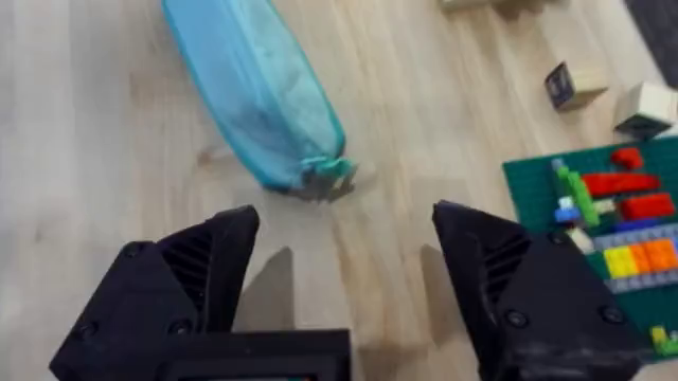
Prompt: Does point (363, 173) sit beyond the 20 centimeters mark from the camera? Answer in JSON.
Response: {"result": true}

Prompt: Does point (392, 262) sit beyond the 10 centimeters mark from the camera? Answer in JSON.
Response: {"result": true}

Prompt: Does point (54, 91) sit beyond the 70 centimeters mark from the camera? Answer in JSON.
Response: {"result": false}

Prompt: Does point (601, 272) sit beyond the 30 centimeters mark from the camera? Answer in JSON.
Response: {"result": false}

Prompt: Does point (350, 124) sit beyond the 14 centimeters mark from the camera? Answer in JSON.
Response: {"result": true}

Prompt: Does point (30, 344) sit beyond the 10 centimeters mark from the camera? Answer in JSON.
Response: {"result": true}

